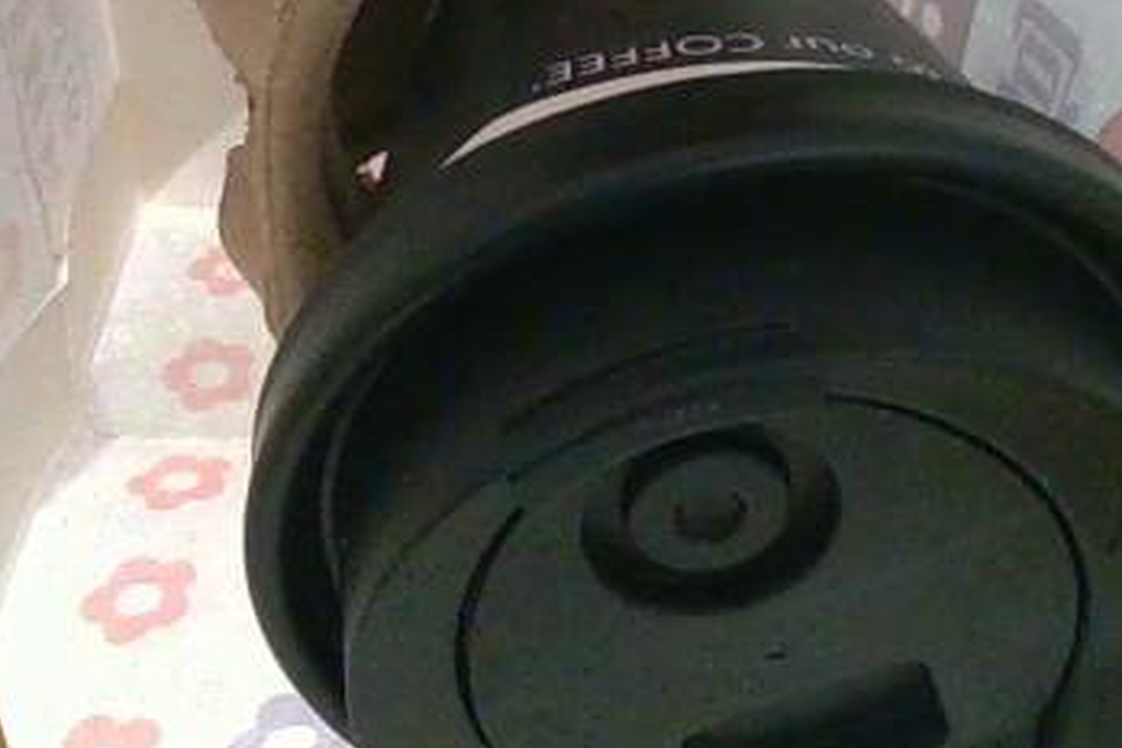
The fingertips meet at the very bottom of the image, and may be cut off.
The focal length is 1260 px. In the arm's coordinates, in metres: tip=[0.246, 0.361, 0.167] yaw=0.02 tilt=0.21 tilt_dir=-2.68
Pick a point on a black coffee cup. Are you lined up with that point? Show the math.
Black coffee cup: pixel (749, 707)
Spot straight below the gripper: (645, 650)
Offset right in the picture ≈ 0.008 m
Offset up in the picture ≈ -0.010 m
Picture right, in the arm's axes = (cos(yaw), sin(yaw)) = (cos(0.02), sin(0.02)) = (1.000, 0.020)
Picture up, in the arm's axes = (-sin(yaw), cos(yaw)) = (-0.020, 1.000)
Move = offset right × picture right + offset up × picture up = 0.008 × (1.000, 0.020) + (-0.010) × (-0.020, 1.000) = (0.008, -0.010) m
Target = tip + move = (0.246, 0.361) + (0.008, -0.010) = (0.254, 0.351) m
Length of the move = √(0.008² + (-0.010)²) = 0.013 m
Lined up (within 0.02 m)? 0.013 < 0.02, so yes
